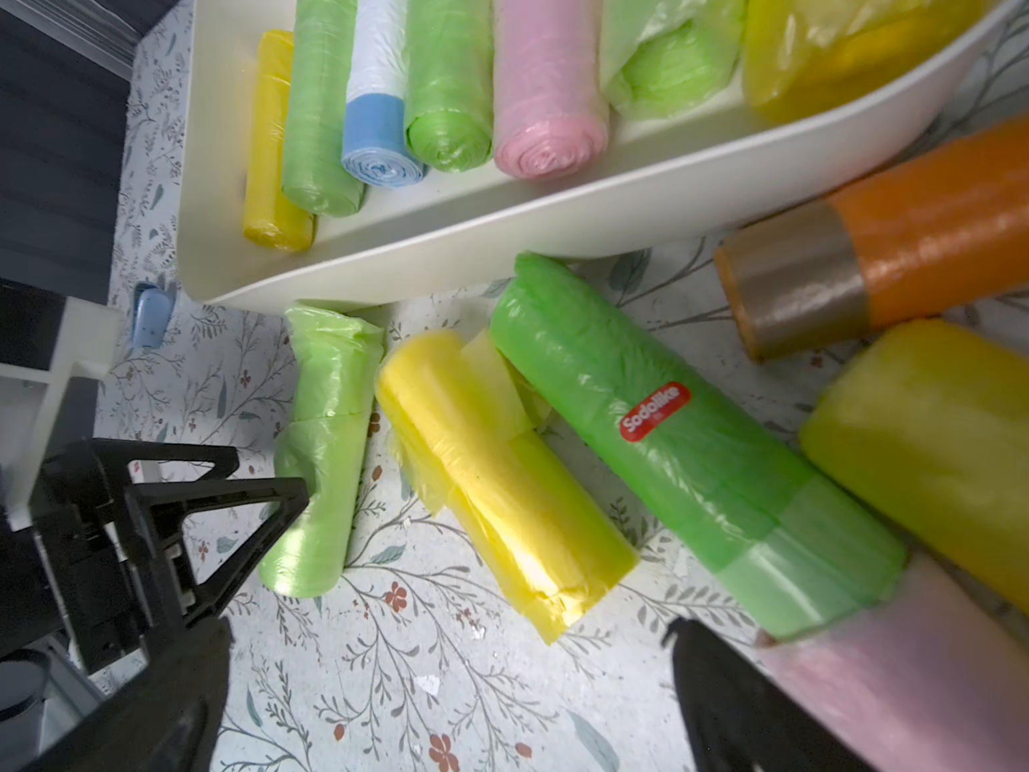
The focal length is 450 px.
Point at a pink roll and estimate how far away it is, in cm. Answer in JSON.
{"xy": [551, 106], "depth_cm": 17.6}
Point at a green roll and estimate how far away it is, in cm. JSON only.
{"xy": [808, 560], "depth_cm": 12.4}
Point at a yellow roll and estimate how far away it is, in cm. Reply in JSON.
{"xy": [476, 460], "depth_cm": 17.9}
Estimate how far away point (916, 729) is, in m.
0.108
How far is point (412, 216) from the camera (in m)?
0.272
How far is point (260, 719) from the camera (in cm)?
31.2
